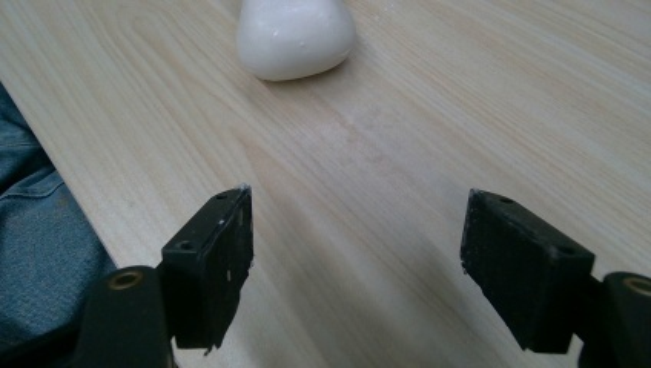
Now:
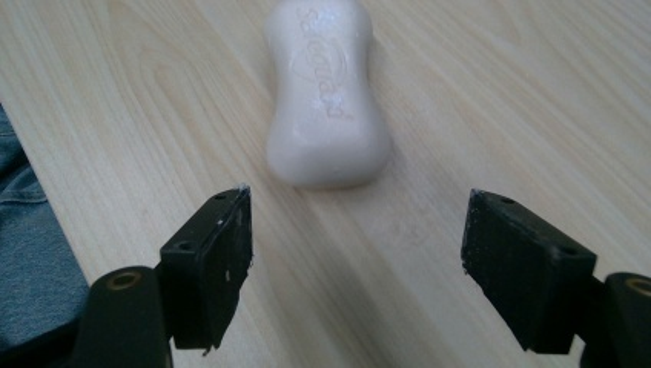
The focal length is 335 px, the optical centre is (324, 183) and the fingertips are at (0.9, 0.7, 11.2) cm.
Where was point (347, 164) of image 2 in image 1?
[313, 39]
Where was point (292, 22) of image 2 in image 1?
out of view
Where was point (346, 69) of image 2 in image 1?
out of view
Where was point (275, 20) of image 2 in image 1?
out of view
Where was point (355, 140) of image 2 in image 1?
[316, 13]
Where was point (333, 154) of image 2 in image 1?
[297, 30]
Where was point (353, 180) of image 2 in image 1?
[323, 59]
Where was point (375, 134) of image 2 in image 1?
[335, 6]
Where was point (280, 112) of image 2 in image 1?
[244, 9]
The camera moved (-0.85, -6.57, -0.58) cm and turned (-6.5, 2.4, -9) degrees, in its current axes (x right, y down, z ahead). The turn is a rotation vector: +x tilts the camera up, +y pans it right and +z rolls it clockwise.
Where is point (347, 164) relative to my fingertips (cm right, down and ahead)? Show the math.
In image 1: (313, 39)
Lens distortion: small
Corrected for the turn = (313, 39) rotated by (6.5, -2.4, 9) degrees = (325, -10)
Disparity in y = -10 - 164 = -174 px
Pixels from centre = -10 - 183 = -193 px
Depth = (focal length * move down - pixels from centre * move ahead) / disparity = (335 * (-6.57) - (-193) * (-0.58)) / (-174) = (-2200.95 - 111.94) / (-174) = -2312.89 / (-174) = 13.3 cm
Right of the camera = (x - centre x) * depth / focal length = (347 - 324) * 13.3 / 335 = 0.9 cm
Down from the camera = (y - centre y) * depth / focal length = (164 - 183) * 13.3 / 335 = -0.8 cm
From the fingertips = (right, down, depth) - fingertips = (0.9, -0.8, 13.3) - (0.9, 0.7, 11.2) = (0.0, -1.5, 2.1) cm
Between the fingers? no
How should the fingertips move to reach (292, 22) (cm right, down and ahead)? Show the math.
In image 1: out of view, so can't triangulate
Depth: about 14.5 cm
Right of the camera = (x - centre x) * depth / focal length = (292 - 324) * 14.5 / 335 = -1.4 cm
Down from the camera = (y - centre y) * depth / focal length = (22 - 183) * 14.5 / 335 = -7.0 cm
From the fingertips = (right, down, depth) - fingertips = (-1.4, -7.0, 14.5) - (0.9, 0.7, 11.2) = (-2.3, -7.7, 3.3) cm
Between the fingers? no
